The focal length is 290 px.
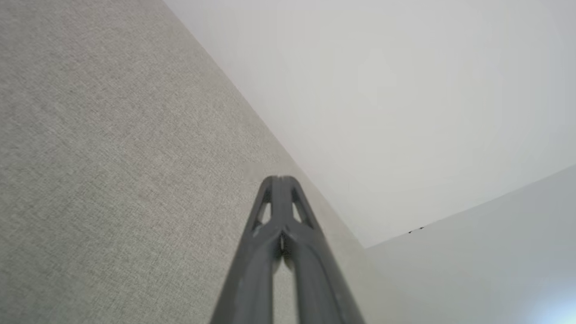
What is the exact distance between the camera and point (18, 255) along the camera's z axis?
5.59 inches

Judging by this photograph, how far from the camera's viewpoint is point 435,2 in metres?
0.517

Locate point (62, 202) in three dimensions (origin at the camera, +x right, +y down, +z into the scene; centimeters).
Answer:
(-13.2, 2.4, 16.8)

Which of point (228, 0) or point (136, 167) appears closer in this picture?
point (136, 167)

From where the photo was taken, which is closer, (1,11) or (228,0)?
(1,11)

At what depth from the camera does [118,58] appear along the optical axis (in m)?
0.258

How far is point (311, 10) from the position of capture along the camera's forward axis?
21.44 inches

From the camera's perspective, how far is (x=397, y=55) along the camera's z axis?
58.7 centimetres

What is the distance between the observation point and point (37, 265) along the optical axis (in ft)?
0.484

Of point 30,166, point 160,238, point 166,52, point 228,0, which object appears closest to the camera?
point 30,166

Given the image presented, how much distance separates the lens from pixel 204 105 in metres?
0.344

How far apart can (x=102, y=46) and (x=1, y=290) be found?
20.5 cm

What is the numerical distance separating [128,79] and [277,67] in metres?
0.403

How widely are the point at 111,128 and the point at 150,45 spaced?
14.4 centimetres

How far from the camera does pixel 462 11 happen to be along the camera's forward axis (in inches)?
20.54

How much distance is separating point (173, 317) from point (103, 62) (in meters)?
0.211

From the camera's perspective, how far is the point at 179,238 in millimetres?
225

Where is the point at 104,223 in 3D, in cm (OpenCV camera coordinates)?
(-11.6, 3.9, 18.3)

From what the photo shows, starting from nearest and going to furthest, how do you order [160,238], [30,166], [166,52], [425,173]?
[30,166] → [160,238] → [166,52] → [425,173]

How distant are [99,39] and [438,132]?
693 mm

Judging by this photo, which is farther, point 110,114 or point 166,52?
point 166,52

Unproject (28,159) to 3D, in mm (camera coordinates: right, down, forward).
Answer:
(-149, -1, 161)

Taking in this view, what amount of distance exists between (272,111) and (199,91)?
0.345 meters
